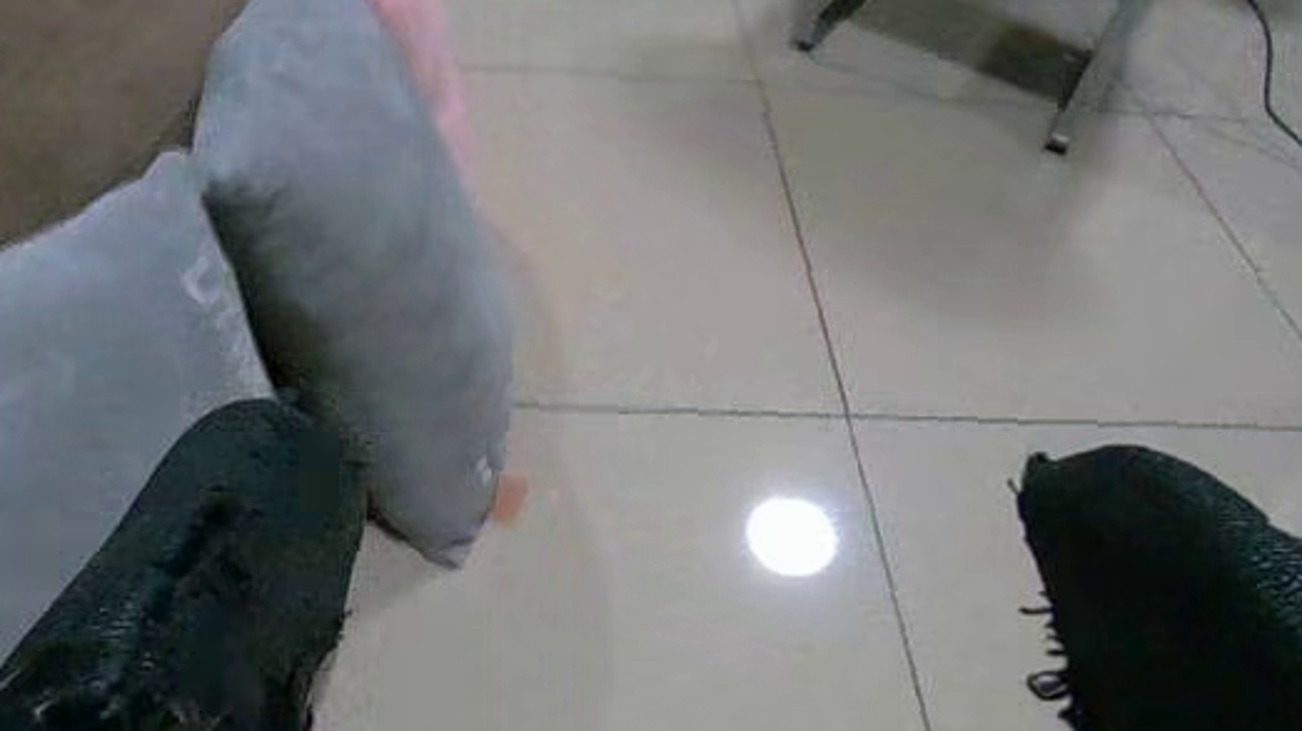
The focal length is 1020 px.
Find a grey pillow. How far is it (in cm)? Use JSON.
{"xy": [345, 218], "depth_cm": 57.7}
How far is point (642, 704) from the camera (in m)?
0.772
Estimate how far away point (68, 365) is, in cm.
43.9
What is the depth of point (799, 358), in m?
1.006
